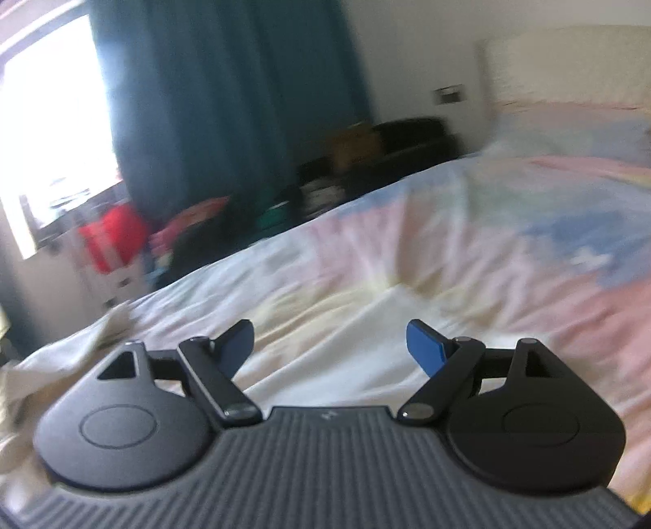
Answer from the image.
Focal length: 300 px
Looking through the camera, the surface at <450, 280> is about 40.3 cm away.
The distance between the lens and the surface at <397, 70> is 152.6 cm.
Taking depth into account, the surface at <293, 167> and the surface at <136, 48> are 119.9 cm apart.
Behind the surface at <210, 309>, at a greater camera distance, sits the surface at <103, 280>, by 58.0 cm.
Measured in 3D, the distance from the surface at <210, 309> to the surface at <103, 280> is 99.8 cm.
As far as I can tell, the surface at <169, 272> is 109.3 cm from the camera.
